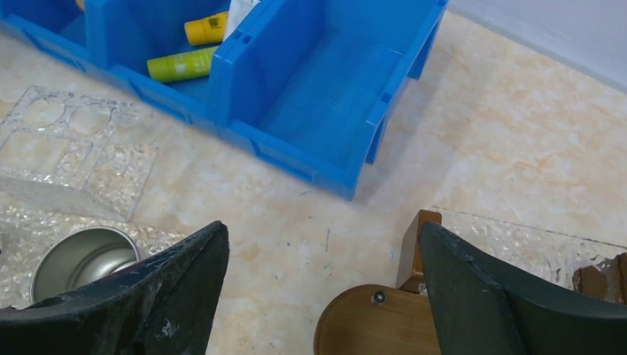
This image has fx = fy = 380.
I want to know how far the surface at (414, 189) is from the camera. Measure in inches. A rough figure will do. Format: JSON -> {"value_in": 16}
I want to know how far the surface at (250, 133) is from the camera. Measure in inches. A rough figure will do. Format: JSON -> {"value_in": 15}
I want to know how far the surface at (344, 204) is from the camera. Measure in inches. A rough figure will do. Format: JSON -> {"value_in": 16}
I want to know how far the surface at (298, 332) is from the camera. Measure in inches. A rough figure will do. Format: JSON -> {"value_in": 14}
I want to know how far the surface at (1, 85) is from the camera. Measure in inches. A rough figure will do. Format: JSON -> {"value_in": 19}
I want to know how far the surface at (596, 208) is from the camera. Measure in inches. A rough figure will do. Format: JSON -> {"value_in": 15}
